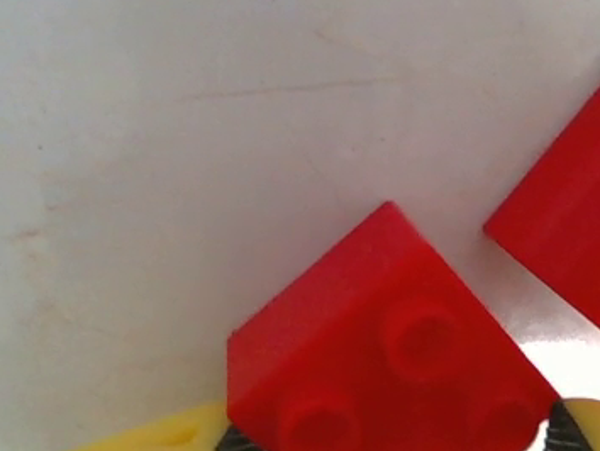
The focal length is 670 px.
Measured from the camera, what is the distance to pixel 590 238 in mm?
84

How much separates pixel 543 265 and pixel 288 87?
41mm

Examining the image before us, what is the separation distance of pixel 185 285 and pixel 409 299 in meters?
0.03

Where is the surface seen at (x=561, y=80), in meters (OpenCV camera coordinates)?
(0.037, -0.021, 0.090)

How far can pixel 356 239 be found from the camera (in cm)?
9.1

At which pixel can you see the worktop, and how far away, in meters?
(102, 33), 0.084 meters

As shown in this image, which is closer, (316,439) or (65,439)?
(316,439)

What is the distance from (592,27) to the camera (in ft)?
0.29

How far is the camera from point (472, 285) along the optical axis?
0.10 metres

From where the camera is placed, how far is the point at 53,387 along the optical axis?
9.8 cm

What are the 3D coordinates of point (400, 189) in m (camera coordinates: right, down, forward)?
(0.014, -0.005, 0.093)

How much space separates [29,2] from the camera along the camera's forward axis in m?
0.08

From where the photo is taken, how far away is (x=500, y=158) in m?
0.09

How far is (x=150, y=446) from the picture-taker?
8.0 centimetres

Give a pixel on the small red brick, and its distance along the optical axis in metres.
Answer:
(390,397), 0.082 metres

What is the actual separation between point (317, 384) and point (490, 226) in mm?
35
